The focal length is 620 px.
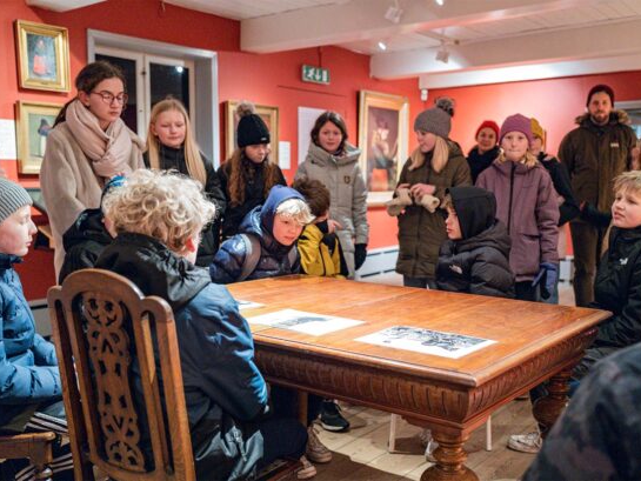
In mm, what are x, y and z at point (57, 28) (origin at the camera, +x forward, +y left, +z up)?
(4420, 1834, 1478)

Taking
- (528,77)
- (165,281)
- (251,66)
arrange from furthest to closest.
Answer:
(528,77), (251,66), (165,281)

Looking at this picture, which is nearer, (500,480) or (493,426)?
(500,480)

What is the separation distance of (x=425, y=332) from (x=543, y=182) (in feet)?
6.00

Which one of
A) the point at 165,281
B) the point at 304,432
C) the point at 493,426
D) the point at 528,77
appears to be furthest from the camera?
the point at 528,77

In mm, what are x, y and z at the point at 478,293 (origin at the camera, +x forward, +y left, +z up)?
(2748, -711, -239)

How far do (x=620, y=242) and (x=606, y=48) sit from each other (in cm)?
390

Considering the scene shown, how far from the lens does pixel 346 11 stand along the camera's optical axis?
5.12 m

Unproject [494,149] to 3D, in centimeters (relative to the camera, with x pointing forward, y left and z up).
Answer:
(436, -125, 65)

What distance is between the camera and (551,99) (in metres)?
7.02

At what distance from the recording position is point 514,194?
339 cm

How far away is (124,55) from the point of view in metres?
5.09

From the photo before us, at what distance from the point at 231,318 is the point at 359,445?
160 cm

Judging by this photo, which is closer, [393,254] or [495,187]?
[495,187]

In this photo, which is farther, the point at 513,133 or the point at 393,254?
the point at 393,254

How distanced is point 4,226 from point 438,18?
3.70 metres

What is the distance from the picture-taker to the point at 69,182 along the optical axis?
2837mm

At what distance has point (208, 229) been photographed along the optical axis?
340 cm

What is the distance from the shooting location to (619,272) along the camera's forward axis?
2443 mm

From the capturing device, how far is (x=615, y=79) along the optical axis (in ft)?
21.4

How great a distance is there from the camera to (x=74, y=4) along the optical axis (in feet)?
13.9

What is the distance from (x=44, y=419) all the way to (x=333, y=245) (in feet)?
5.79

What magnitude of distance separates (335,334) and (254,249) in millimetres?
1226
